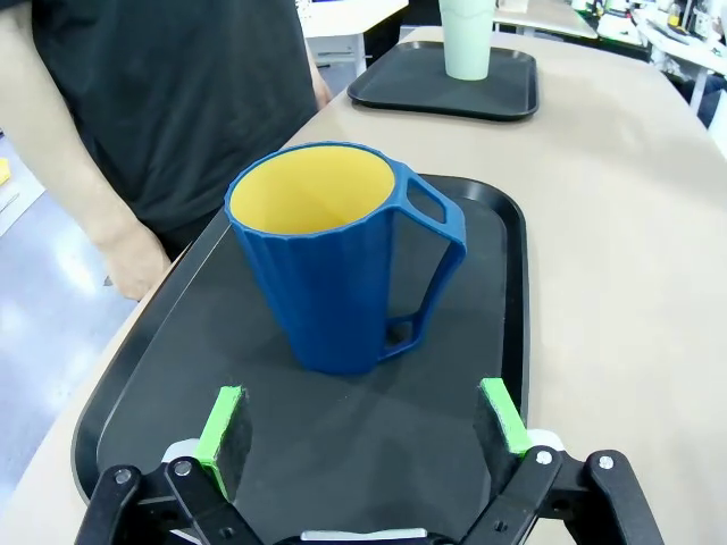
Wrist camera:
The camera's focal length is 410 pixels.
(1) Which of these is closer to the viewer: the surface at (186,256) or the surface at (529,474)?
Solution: surface at (529,474)
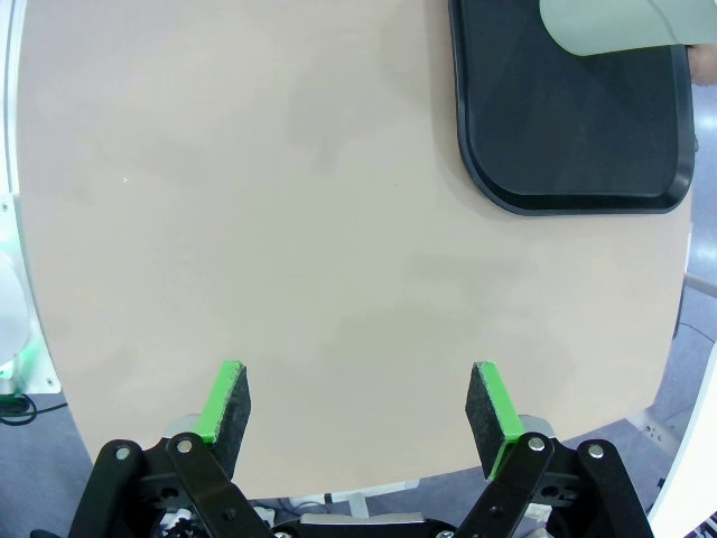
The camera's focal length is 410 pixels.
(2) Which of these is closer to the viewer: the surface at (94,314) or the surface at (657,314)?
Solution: surface at (94,314)
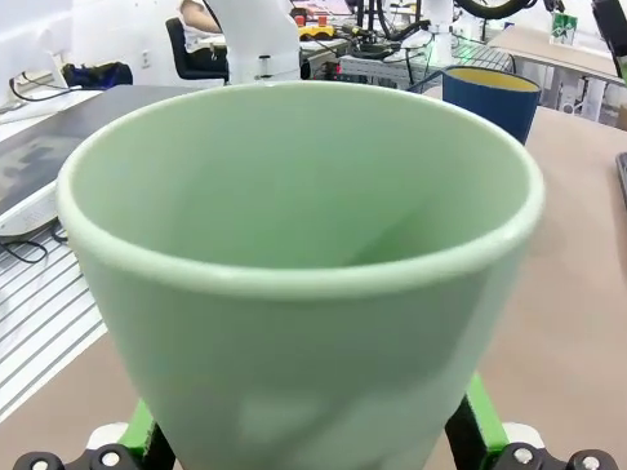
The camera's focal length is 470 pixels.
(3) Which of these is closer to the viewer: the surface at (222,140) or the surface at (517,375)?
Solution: surface at (222,140)
